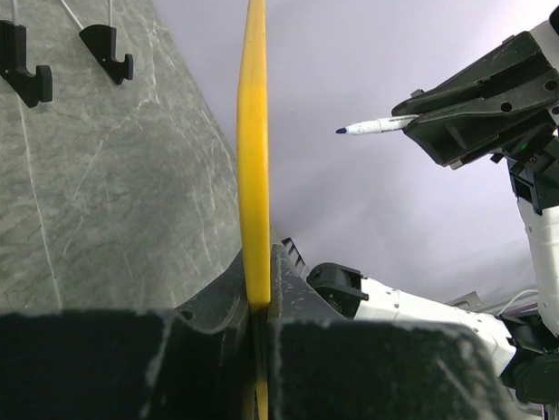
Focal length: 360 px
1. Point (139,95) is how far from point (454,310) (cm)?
51.0 centimeters
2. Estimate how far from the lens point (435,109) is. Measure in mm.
260 millimeters
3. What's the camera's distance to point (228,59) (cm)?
70.6 centimeters
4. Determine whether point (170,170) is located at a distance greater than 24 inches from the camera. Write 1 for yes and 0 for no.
0
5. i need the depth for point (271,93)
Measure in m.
0.708 meters
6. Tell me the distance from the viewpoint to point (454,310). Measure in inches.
17.8 inches
